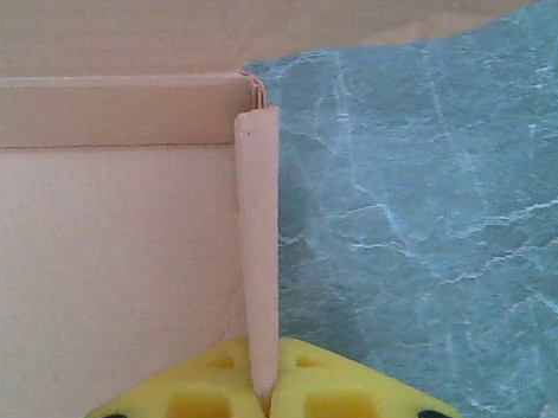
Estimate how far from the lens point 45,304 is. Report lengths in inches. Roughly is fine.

~4 in

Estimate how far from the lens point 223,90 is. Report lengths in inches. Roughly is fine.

~4 in

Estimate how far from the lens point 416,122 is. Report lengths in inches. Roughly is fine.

~5 in

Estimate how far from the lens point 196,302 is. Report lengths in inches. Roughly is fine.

~4 in

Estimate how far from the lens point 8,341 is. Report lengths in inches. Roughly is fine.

~4 in

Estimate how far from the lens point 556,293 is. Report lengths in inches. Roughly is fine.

~5 in

